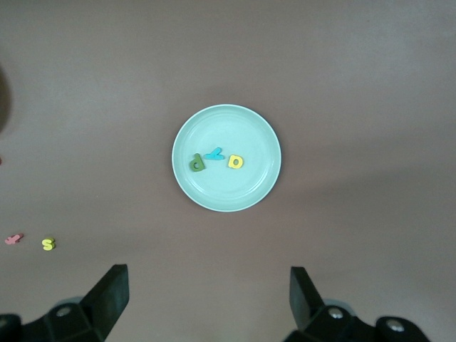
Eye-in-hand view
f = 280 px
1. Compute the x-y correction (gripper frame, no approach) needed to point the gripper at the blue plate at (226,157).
The gripper should go 0.9 centimeters right and 4.6 centimeters up.
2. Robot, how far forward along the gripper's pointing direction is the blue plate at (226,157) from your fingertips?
Close to 36.7 centimeters.
